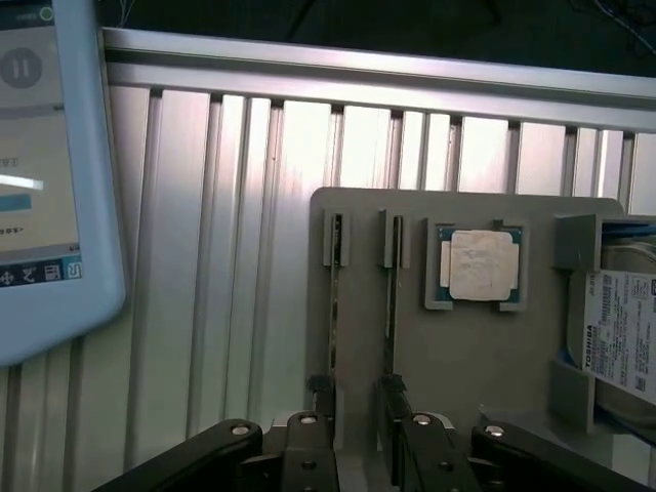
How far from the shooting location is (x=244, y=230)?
265 millimetres

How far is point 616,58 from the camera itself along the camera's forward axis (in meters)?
1.107

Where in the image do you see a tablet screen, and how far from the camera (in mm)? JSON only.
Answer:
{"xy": [41, 174], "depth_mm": 230}

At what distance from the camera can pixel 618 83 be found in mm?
271

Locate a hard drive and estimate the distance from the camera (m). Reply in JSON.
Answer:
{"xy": [620, 328], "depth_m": 0.211}

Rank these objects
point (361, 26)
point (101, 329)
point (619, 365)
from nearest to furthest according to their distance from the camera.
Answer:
1. point (619, 365)
2. point (101, 329)
3. point (361, 26)

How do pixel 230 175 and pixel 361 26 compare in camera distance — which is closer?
pixel 230 175

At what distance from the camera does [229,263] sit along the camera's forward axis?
0.265 metres

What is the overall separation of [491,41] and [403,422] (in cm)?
123.6

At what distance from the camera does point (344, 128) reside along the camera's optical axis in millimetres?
267

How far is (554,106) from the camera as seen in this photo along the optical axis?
272mm

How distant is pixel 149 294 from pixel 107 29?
175 millimetres

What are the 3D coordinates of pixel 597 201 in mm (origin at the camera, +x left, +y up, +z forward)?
(-180, 33, 266)

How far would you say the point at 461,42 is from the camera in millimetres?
1081

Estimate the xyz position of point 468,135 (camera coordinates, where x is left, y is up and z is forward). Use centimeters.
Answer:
(-9.5, 7.7, 26.9)

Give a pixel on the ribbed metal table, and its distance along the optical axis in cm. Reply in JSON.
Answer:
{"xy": [206, 257], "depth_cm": 26.5}

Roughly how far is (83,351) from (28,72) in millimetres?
173

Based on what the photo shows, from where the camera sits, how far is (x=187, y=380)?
26.3cm

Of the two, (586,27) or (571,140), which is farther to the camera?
(586,27)

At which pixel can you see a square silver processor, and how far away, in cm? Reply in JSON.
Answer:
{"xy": [481, 264], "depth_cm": 24.8}

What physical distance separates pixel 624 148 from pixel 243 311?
0.926 ft
